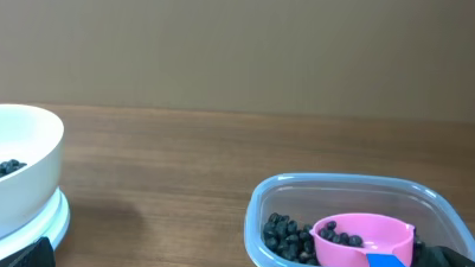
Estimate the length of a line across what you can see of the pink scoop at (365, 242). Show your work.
Actual size ≈ 7.1 cm
Opposite edges: (314, 242), (412, 242)
Size in pixels = 412 − 314 = 98 px
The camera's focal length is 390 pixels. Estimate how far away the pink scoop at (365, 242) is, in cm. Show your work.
Depth = focal length × actual size ÷ size in pixels = 390 × 7.1 ÷ 98 = 28.3 cm
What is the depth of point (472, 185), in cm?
45.8
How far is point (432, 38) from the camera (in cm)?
57.2
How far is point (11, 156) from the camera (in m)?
0.392
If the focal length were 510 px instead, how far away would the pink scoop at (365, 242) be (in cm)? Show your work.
Depth = focal length × actual size ÷ size in pixels = 510 × 7.1 ÷ 98 = 36.9 cm
